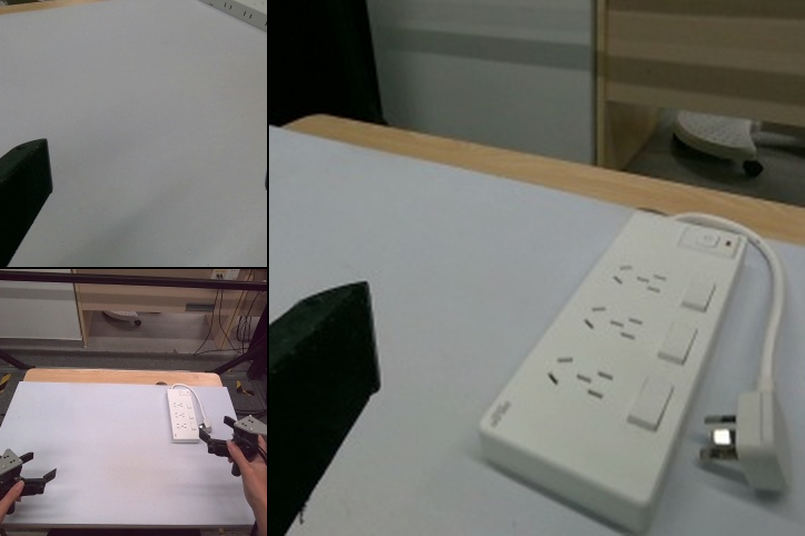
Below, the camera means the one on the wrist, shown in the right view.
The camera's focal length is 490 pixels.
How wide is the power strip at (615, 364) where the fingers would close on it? 0.083 meters, roughly.
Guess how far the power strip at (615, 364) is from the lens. Depth: 0.254 meters.
